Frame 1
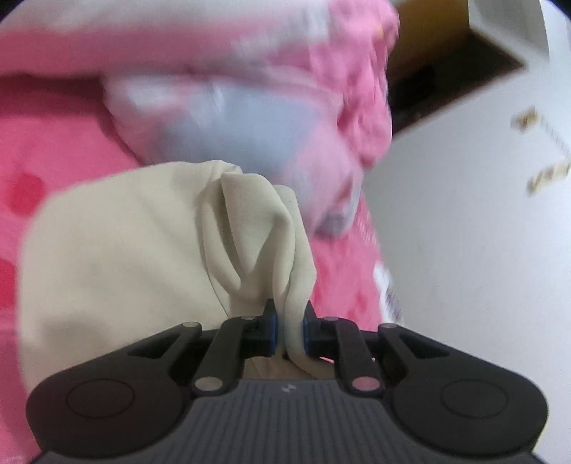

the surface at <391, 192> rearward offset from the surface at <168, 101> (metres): 1.21
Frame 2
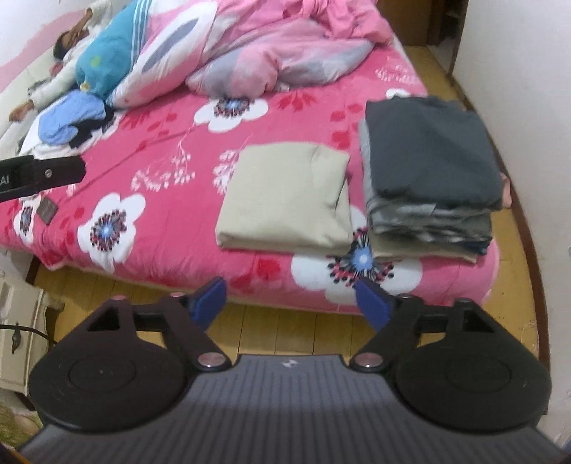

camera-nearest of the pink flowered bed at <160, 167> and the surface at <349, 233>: surface at <349, 233>
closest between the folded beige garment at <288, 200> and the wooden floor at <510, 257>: folded beige garment
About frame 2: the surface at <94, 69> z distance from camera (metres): 0.70
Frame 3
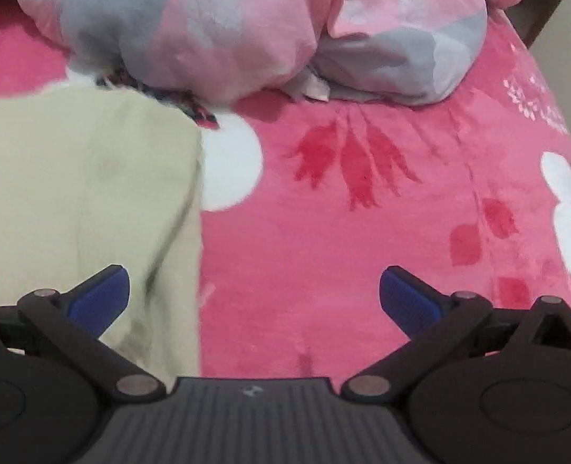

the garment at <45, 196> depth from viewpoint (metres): 0.25
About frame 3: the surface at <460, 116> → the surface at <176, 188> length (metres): 0.33
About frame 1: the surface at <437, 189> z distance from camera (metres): 1.26
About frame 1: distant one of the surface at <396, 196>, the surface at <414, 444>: surface at <396, 196>
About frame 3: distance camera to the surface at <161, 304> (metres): 0.21
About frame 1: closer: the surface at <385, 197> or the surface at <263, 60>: surface at <263, 60>
